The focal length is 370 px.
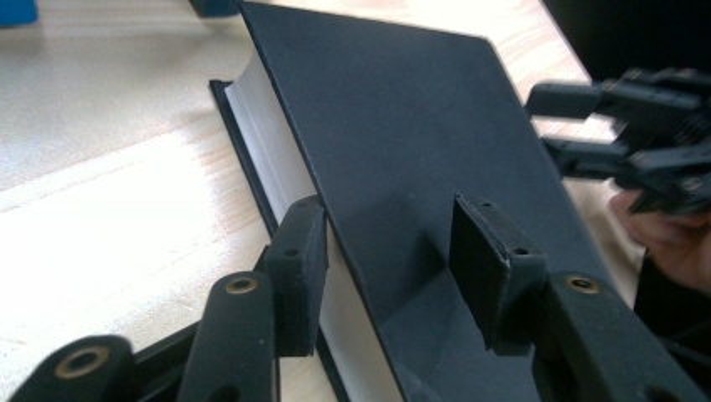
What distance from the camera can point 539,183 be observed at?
0.167 meters

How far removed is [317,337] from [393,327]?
34 millimetres

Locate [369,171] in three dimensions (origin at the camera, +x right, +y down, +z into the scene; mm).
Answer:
(4, -8, 100)

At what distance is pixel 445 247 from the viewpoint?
105 millimetres

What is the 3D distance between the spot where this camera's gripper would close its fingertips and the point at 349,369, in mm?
47

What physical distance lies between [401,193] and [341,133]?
0.024 meters

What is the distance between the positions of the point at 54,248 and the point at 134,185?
0.025 meters

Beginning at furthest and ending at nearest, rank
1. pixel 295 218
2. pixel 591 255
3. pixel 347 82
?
pixel 591 255
pixel 347 82
pixel 295 218

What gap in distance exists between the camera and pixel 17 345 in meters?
0.081

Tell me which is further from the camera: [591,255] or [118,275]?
[591,255]

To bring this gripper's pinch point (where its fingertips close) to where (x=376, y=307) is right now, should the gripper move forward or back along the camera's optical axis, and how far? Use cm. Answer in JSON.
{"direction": "back", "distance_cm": 2.8}

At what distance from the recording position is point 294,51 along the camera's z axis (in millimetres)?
101

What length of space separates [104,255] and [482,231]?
3.80 inches

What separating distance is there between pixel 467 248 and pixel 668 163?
157 mm

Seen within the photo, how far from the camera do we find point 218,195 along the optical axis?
0.395 feet

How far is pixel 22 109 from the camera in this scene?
9.7 centimetres

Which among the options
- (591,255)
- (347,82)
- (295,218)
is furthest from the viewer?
(591,255)

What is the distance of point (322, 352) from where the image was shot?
113mm

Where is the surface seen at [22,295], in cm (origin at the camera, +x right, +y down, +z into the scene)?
(-7.8, 2.2, 8.5)

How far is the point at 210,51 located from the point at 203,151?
0.043 m

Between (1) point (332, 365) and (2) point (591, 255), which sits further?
(2) point (591, 255)

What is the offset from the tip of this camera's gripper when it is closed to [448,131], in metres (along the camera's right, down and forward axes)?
(0.025, -0.034, 0.024)

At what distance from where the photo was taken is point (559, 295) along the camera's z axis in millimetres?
63

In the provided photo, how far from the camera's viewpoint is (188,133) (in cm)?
12.2

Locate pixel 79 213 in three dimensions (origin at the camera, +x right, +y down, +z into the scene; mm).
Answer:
(-74, 3, 96)

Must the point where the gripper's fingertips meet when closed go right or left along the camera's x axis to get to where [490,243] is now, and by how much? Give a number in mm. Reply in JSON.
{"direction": "right", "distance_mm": 18}
